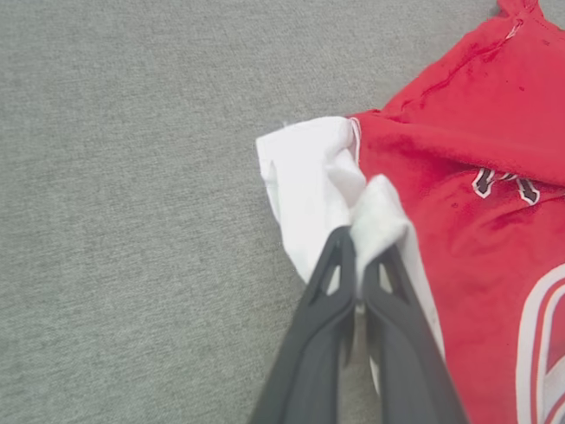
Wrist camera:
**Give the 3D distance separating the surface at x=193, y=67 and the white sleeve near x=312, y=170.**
The direct distance between the surface at x=193, y=67 and the white sleeve near x=312, y=170 works out to 151 mm.

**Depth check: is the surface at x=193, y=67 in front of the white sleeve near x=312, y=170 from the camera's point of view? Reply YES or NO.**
NO

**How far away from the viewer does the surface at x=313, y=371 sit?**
The camera depth at the surface at x=313, y=371 is 66 mm.

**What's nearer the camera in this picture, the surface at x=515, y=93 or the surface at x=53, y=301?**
Weighing the surface at x=515, y=93 against the surface at x=53, y=301 for camera distance, the nearer is the surface at x=53, y=301.

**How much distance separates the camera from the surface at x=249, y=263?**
The camera sees the surface at x=249, y=263 at a depth of 206 mm.

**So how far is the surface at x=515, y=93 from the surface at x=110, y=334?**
The distance separating the surface at x=515, y=93 and the surface at x=110, y=334 is roughly 283 mm.

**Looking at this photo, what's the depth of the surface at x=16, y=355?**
Measured from the camera, the surface at x=16, y=355 is 183 mm away.

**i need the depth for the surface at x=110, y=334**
The surface at x=110, y=334 has a depth from the camera of 188 mm.

